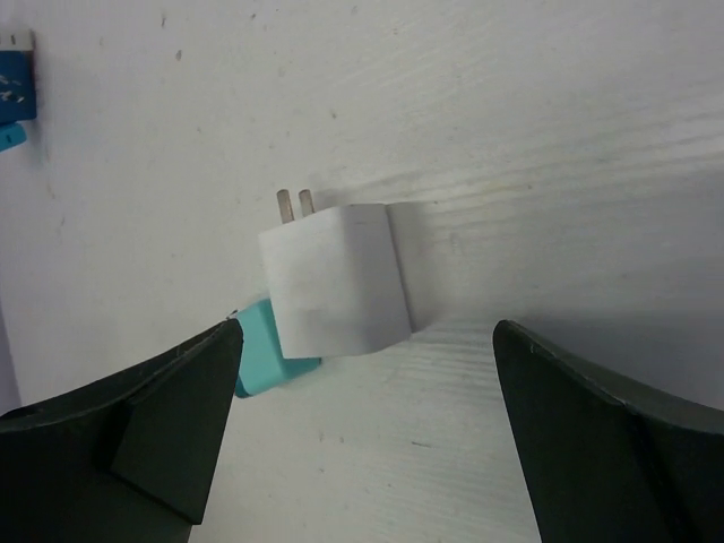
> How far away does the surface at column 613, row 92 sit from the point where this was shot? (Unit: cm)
Estimated at 12.8 cm.
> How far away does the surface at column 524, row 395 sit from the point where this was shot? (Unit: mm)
121 mm or so.
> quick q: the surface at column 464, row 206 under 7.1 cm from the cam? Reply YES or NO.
NO
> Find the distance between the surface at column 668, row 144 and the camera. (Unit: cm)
12.2 cm from the camera.
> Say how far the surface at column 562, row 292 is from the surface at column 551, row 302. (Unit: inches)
Somewhere around 0.2 in.
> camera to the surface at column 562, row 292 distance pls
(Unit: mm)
It's roughly 145 mm from the lens.
